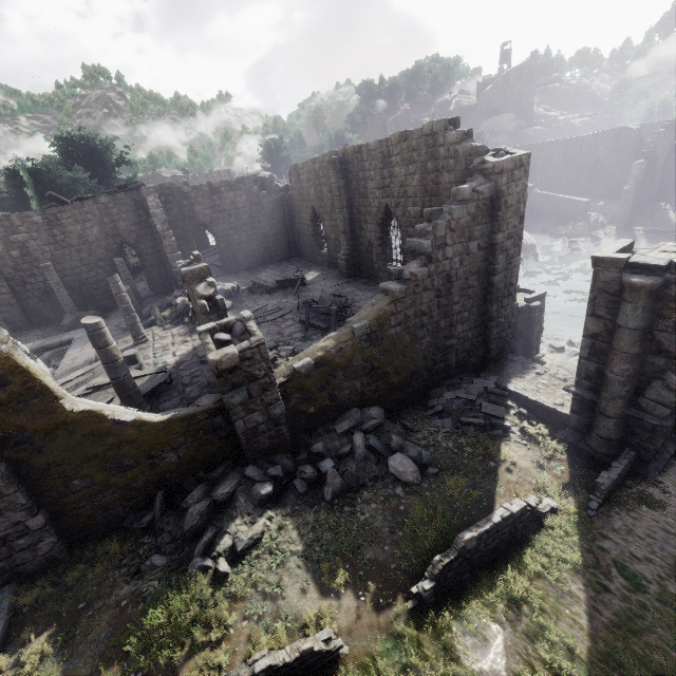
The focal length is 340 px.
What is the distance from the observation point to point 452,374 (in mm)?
12773

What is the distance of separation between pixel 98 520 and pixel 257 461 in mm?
3849

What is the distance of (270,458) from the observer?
9516mm

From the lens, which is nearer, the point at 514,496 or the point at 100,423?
the point at 100,423

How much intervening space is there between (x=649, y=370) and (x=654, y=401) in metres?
0.78

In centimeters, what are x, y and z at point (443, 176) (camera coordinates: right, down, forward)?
(394, -603, 1266)

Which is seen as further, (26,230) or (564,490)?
(26,230)

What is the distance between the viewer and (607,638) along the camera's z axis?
556 centimetres

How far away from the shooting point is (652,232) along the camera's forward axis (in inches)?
1198

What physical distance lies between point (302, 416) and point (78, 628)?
20.2 feet

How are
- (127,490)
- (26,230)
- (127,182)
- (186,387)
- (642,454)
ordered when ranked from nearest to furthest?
(127,490)
(642,454)
(186,387)
(26,230)
(127,182)

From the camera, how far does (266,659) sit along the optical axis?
5.01 meters

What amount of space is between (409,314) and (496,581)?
23.2 ft

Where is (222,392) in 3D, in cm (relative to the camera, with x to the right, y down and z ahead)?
(-281, 132, 822)

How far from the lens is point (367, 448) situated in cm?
957

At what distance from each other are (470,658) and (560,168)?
54.2m

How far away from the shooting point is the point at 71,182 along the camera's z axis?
31.8 meters

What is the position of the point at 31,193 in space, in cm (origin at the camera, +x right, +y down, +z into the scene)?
(-2586, -1215, 2848)

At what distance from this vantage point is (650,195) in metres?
33.1

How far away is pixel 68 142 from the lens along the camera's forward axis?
38.8 metres

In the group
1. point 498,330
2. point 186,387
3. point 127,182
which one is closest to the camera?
point 186,387

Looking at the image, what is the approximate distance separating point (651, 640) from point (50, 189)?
4489 centimetres

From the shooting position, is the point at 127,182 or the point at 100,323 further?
the point at 127,182
